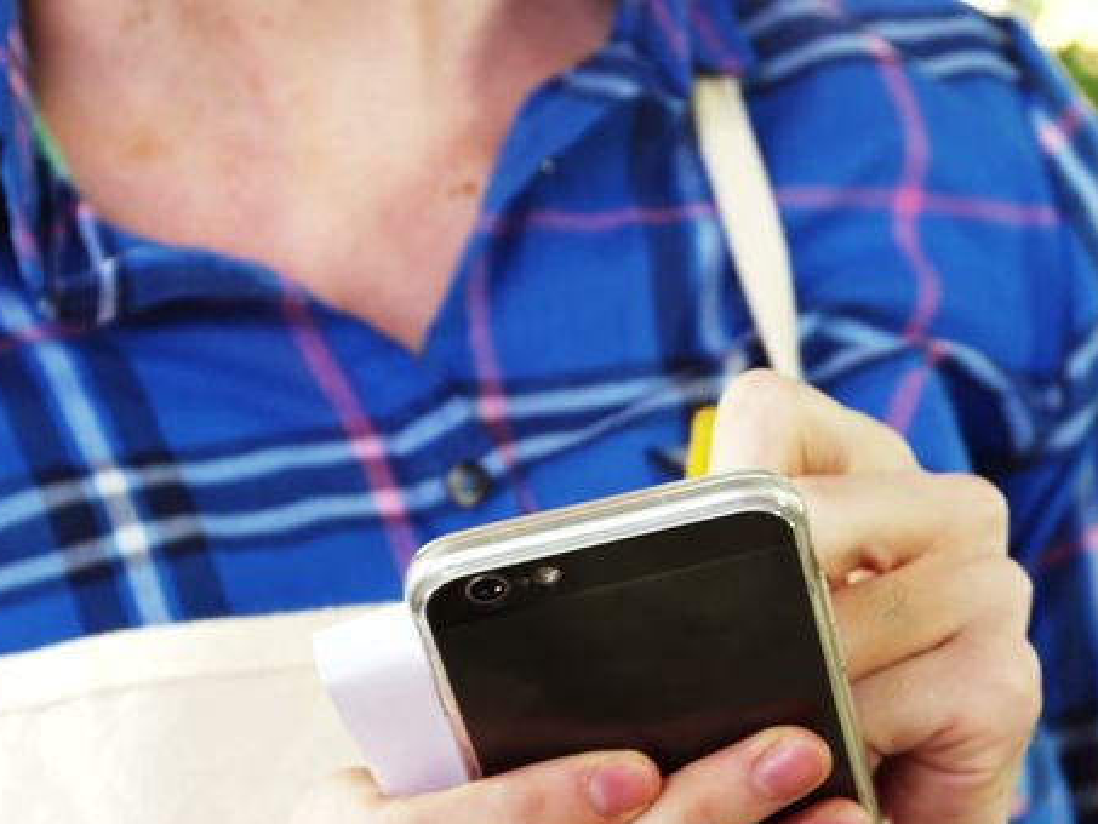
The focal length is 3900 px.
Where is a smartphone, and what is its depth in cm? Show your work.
Position in the image: (653, 648)
Edges: (432, 544), (861, 752)
Apparent span = sqrt((861 - 432)^2 + (752 - 544)^2) = 477 px
Physical span ≈ 9.1 cm
Distance = focal length * physical span / apparent span = 3900 * 9.1 / 477 = 74.4 cm
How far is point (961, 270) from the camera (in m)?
0.960
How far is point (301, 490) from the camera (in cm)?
89.9
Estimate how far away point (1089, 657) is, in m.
0.969
